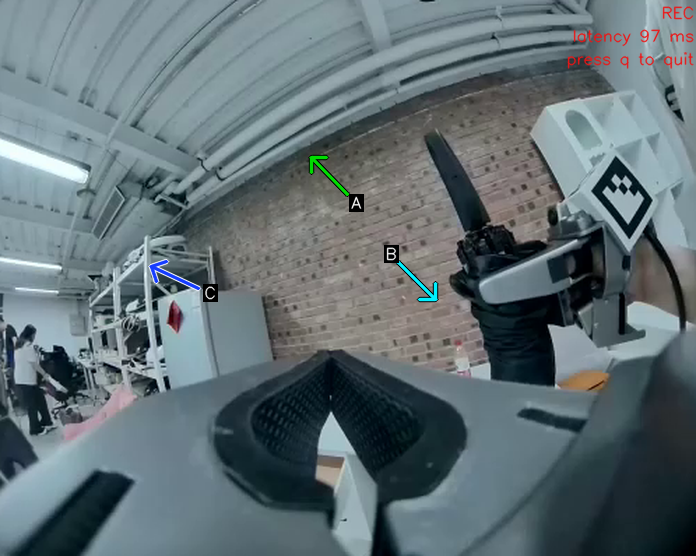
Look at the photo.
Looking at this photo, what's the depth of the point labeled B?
roughly 122 centimetres
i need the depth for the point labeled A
roughly 150 centimetres
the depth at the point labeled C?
roughly 131 centimetres
